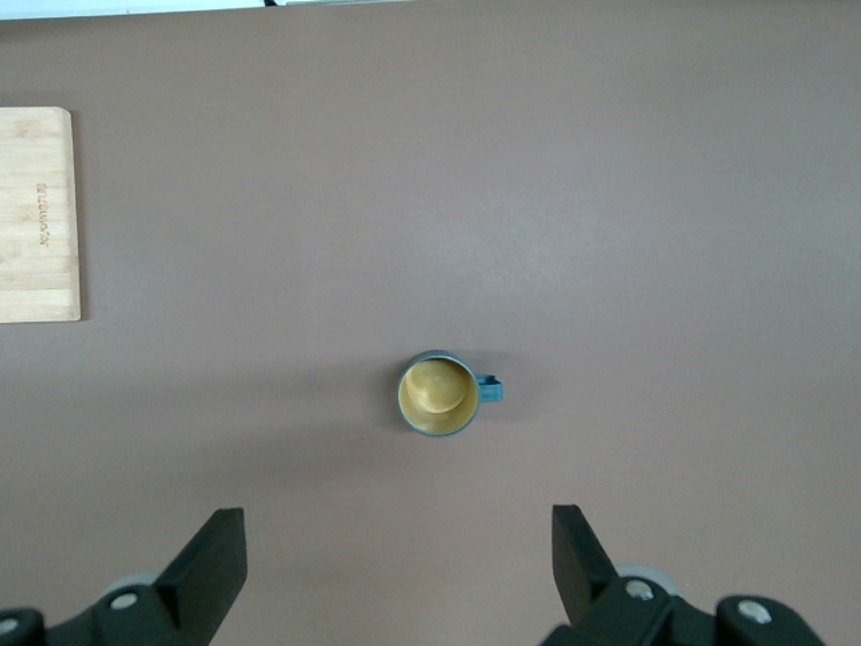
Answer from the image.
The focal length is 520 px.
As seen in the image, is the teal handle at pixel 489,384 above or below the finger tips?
In the image, the teal handle at pixel 489,384 is above the finger tips.
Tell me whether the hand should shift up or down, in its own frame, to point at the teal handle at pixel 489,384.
The gripper should go down.
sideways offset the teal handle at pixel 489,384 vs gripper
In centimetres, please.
Close to 7.4 centimetres right.
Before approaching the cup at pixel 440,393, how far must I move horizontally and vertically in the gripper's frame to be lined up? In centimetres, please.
Move 2.2 centimetres right and 6.8 centimetres down.
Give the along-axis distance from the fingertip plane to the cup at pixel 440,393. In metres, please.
0.425 metres more.
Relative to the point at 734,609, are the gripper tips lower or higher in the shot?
In the shot, the gripper tips appear higher than the point at 734,609.
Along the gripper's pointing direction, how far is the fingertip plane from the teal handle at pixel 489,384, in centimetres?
Still 39.3 centimetres.
